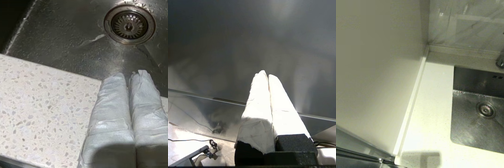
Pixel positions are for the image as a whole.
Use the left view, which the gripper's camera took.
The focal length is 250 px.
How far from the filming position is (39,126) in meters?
0.225

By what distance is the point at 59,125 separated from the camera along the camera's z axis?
0.225m

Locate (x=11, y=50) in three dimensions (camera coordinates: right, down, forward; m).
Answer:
(-0.154, -0.070, 0.548)

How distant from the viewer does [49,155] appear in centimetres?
21.2

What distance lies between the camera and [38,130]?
22.4cm

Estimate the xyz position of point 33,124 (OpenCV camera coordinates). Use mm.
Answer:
(-45, 37, 227)

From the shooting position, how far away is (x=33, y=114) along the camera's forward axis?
23.2cm

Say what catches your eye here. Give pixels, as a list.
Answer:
- drain (129,24)

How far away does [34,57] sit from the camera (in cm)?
53.6

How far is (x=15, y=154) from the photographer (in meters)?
0.214

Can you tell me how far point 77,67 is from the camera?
519 millimetres
